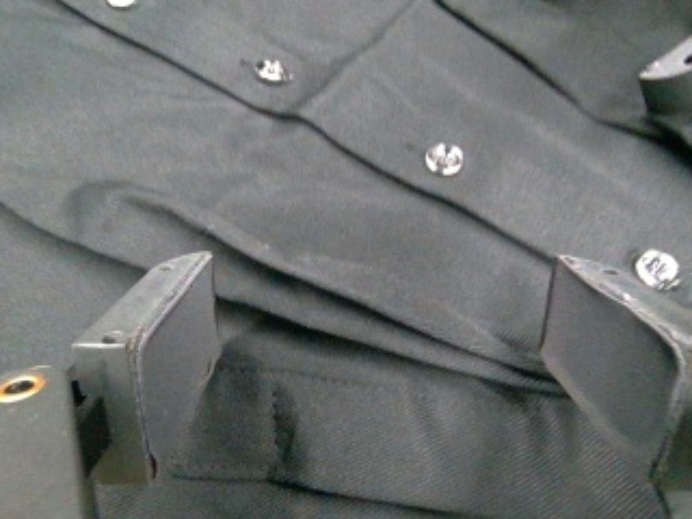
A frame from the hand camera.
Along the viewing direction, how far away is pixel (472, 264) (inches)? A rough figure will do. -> That's 5 in.
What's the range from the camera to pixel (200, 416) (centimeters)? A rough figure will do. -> 9 cm.
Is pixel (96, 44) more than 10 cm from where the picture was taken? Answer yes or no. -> yes
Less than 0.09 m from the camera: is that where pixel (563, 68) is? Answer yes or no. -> no
